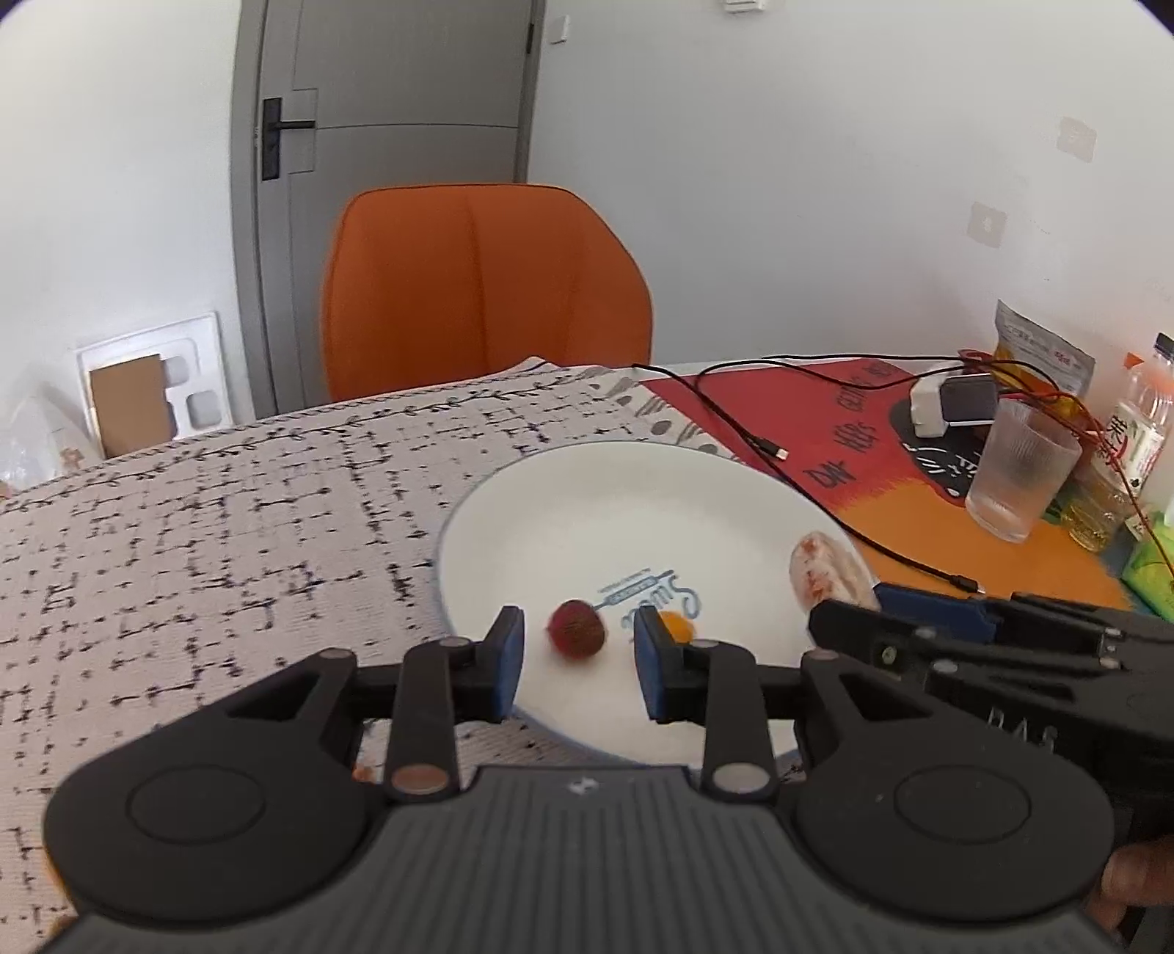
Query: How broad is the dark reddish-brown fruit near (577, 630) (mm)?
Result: My estimate is 22 mm.
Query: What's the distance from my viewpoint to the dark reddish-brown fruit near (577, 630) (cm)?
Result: Depth: 22.3 cm.
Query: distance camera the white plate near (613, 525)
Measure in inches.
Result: 11.9 in from the camera.
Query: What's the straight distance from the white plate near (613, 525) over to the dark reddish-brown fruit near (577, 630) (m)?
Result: About 0.090 m.
